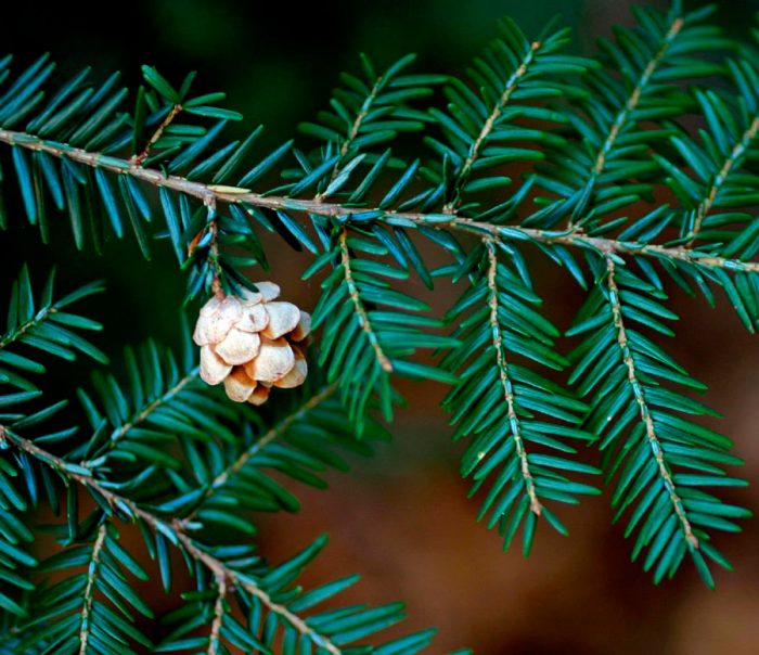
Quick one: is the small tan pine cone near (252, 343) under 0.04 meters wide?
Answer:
Yep.
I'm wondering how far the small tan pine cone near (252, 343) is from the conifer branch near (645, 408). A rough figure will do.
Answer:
Close to 0.06 meters.
